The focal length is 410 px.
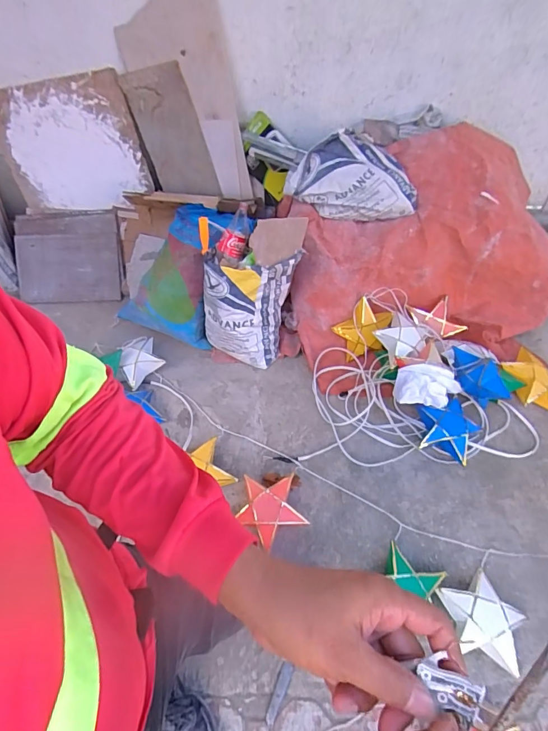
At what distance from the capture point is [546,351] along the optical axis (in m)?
1.897

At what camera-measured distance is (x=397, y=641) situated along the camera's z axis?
276 millimetres

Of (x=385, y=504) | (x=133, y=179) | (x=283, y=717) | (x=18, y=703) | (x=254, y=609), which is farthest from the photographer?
(x=133, y=179)

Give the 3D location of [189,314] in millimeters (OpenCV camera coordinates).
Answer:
(-349, -211, 1705)

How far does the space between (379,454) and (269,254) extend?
85.1 cm

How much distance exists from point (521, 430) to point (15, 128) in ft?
7.885

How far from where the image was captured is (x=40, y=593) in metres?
0.215

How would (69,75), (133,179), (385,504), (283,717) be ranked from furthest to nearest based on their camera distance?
1. (133,179)
2. (69,75)
3. (385,504)
4. (283,717)

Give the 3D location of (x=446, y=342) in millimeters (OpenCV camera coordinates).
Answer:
(687, -92, 1645)

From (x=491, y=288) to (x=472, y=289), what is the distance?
0.240ft

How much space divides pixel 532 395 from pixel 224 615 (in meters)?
1.322

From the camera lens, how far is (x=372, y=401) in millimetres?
1616

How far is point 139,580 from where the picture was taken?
1.421 feet

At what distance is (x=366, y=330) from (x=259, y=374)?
0.488 metres

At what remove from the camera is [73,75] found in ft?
5.238

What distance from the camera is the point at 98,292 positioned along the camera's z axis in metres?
2.015

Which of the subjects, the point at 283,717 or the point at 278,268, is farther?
the point at 278,268

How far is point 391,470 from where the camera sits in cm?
150.2

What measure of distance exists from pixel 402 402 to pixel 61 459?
54.14 inches

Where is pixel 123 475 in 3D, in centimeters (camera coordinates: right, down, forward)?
(-11.3, 8.2, 31.1)

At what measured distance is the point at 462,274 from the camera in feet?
5.560

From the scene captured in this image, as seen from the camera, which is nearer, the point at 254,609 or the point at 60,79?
the point at 254,609

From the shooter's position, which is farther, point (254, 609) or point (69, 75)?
point (69, 75)
